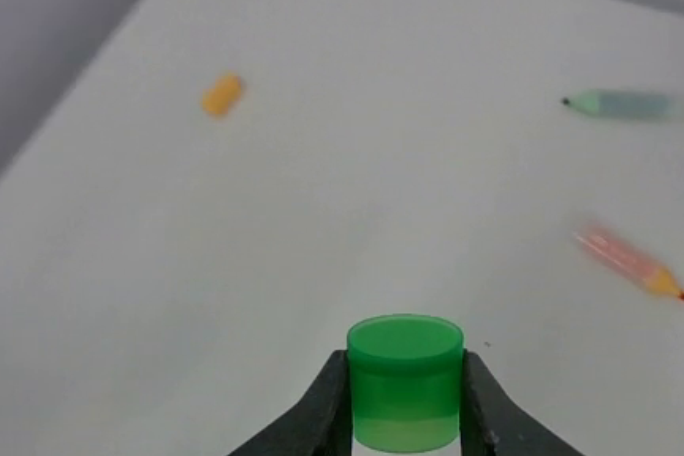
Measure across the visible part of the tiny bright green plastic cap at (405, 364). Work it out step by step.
True span: about 3.0 cm
Edges: (405, 315), (405, 452)
Span in the image = 452 - 315 = 137 px
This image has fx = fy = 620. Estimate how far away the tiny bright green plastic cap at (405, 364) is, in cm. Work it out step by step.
Depth = focal length * true span / span in the image = 620 * 3.0 / 137 = 13.6 cm
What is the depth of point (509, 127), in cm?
55.0
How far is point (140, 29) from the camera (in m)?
0.688
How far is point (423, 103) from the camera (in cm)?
57.7
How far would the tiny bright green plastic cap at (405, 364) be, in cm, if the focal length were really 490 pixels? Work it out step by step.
Depth = focal length * true span / span in the image = 490 * 3.0 / 137 = 10.7 cm
